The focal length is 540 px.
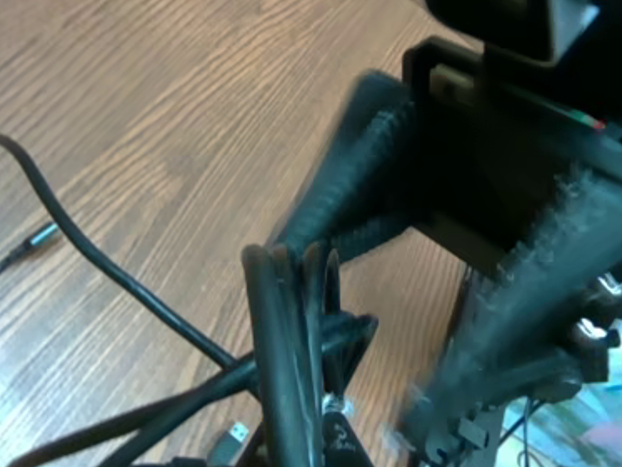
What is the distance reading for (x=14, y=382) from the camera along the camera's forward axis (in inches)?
14.19

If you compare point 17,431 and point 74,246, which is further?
point 74,246

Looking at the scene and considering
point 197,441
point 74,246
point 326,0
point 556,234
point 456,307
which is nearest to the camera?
point 556,234

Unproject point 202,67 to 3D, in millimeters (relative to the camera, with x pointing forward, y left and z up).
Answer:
(577, 115, 175)

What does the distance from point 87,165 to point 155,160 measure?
6.0cm

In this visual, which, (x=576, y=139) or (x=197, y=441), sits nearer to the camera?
(x=576, y=139)

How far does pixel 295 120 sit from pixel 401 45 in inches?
10.23

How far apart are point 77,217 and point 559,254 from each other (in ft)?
1.290

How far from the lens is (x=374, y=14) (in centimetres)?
77.5

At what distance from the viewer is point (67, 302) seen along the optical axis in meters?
0.400

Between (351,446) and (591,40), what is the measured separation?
4.66 inches

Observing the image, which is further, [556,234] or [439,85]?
[439,85]

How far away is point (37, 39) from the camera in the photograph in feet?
1.650

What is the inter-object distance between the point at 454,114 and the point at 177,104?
0.419 m

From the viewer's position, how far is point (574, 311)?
0.493 feet

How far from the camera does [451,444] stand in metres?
0.451

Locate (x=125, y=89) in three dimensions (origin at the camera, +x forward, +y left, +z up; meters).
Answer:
(0.519, 0.176, 0.137)

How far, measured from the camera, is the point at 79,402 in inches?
14.61

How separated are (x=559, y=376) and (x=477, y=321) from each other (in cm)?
4.9

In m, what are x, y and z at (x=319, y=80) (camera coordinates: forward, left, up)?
(0.650, -0.010, 0.182)

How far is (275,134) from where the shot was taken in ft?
1.888

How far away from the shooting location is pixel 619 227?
127 millimetres

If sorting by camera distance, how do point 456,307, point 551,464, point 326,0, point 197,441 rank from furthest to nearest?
point 551,464 → point 326,0 → point 456,307 → point 197,441
